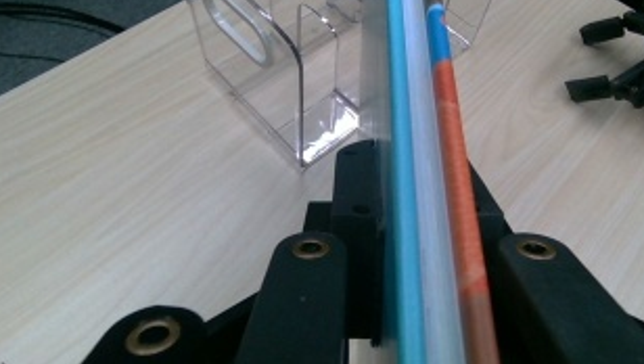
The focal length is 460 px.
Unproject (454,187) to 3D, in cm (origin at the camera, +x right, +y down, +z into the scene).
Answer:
(2.1, 0.1, 7.2)

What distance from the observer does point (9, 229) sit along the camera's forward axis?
1.211 feet

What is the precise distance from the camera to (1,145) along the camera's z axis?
402 millimetres

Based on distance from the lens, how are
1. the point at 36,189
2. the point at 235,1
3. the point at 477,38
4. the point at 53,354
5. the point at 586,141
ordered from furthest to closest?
the point at 477,38 > the point at 586,141 > the point at 36,189 > the point at 53,354 > the point at 235,1

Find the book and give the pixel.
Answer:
[421, 166]

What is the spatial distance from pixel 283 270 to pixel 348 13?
12.39 inches

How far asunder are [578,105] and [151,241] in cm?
41.7

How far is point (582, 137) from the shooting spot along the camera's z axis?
0.42m

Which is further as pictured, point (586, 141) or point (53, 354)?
point (586, 141)

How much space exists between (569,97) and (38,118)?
1.655 feet

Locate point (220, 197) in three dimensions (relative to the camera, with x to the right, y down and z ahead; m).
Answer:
(-0.083, 0.012, 0.383)

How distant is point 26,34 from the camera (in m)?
1.30

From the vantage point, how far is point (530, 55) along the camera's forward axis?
466 millimetres

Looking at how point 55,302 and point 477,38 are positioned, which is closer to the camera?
point 55,302

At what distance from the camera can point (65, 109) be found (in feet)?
1.38

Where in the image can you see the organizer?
(270, 40)

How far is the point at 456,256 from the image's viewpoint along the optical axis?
6.6cm

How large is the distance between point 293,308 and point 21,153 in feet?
1.37

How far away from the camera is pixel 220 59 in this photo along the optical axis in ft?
1.38
